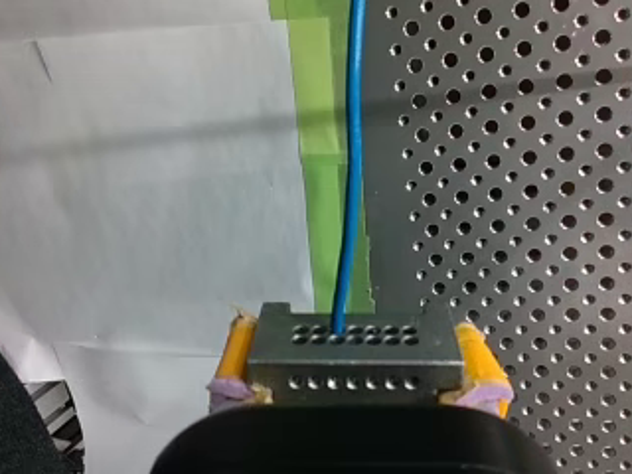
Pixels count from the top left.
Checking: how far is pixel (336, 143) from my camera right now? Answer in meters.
Approximately 0.377 meters.
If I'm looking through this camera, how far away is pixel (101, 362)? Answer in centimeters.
Roughly 53.8 centimeters.
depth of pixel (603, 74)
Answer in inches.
That's 12.5 inches.
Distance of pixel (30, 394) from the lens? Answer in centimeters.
Around 56.5 centimeters.
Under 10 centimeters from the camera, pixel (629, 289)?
no
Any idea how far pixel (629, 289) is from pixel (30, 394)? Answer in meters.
Close to 0.514 meters.
